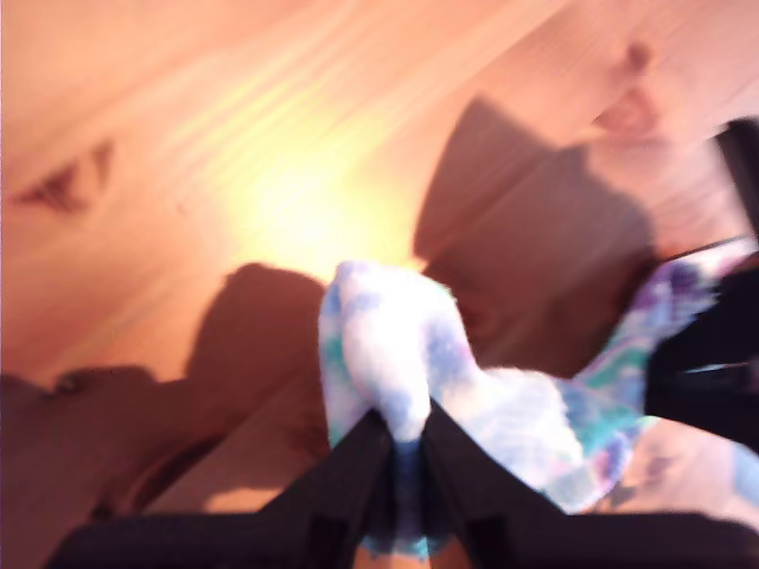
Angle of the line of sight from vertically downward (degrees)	26°
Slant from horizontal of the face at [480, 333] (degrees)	0°
